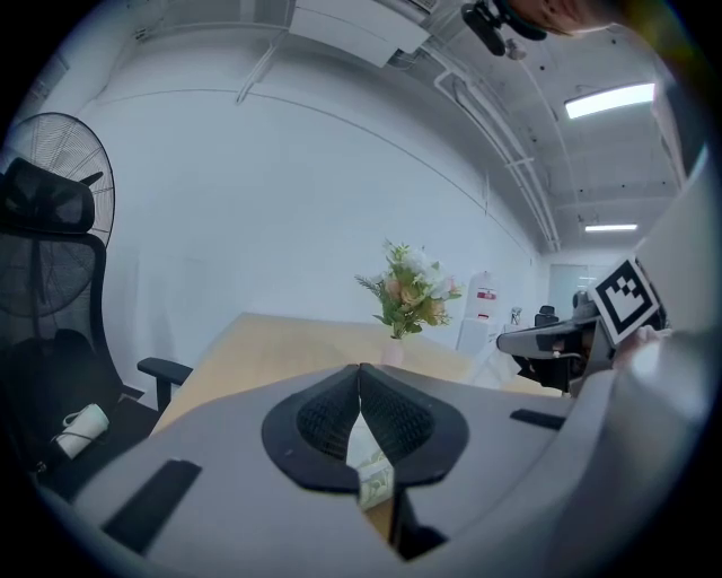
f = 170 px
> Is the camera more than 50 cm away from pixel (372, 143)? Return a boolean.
true
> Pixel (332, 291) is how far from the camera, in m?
The distance between the lens and pixel (332, 291) is 0.99 m.
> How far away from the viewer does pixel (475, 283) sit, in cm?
Pixel (475, 283) appears at a camera distance of 155 cm.
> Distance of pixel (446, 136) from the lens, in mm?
The range from the camera to pixel (446, 136) is 1410 mm.
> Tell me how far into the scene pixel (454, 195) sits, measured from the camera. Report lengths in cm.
From the viewpoint of this photo, pixel (454, 195) is 144 cm away.
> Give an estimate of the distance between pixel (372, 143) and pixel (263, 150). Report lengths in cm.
The direct distance between pixel (372, 143) and pixel (263, 150) works out to 76 cm.
